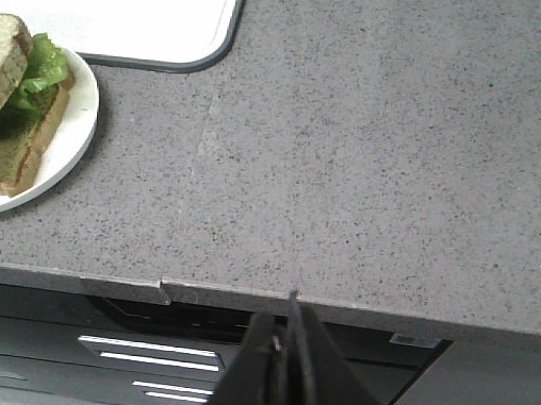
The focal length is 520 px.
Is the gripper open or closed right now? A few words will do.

It looks mostly closed

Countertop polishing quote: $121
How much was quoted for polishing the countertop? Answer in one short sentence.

The quote was $121.

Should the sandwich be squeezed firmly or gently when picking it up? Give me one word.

Gently

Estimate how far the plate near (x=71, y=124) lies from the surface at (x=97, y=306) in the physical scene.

18.2 cm

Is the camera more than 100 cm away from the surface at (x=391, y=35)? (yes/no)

no

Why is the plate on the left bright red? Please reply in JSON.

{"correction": "The plate on the left is white, not bright red."}

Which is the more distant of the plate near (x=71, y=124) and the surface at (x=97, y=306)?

the surface at (x=97, y=306)

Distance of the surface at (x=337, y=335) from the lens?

47.9 cm

